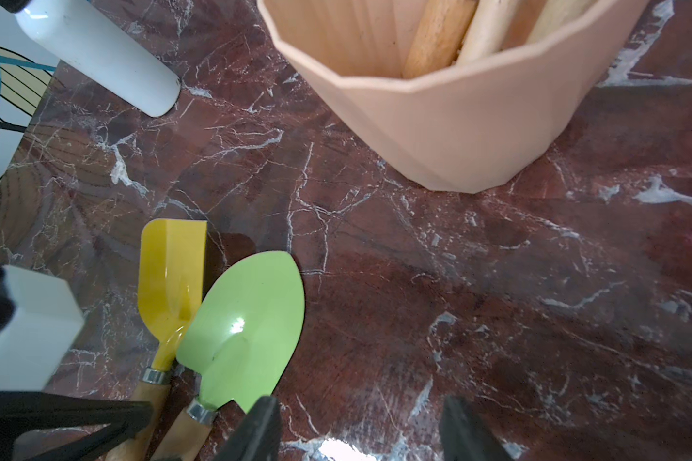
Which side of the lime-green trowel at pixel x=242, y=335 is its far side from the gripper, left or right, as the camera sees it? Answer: left
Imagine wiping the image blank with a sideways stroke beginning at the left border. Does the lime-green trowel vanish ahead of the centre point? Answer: yes
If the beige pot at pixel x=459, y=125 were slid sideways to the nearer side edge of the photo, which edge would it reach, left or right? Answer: right
